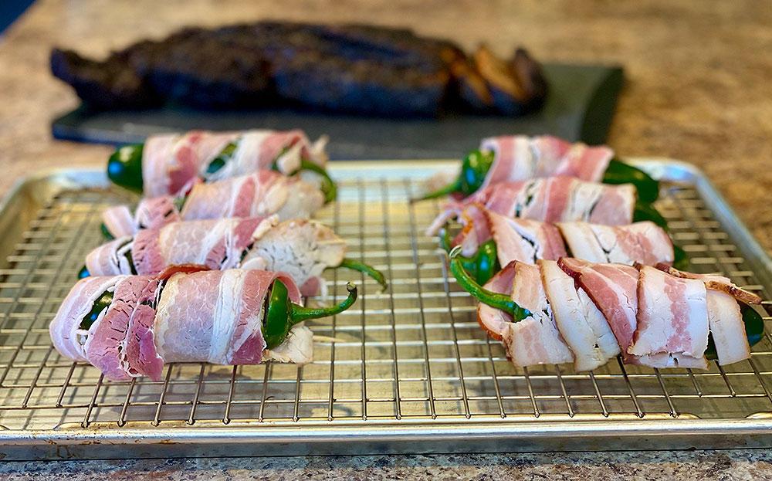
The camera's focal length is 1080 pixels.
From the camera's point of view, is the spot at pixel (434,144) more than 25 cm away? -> yep
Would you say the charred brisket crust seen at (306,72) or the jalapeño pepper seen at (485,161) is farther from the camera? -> the charred brisket crust
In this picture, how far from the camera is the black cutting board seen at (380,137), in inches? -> 23 in
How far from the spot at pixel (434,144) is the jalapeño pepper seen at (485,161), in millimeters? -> 95 mm
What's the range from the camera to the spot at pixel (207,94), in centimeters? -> 61 cm
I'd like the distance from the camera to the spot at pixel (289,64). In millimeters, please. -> 616 mm
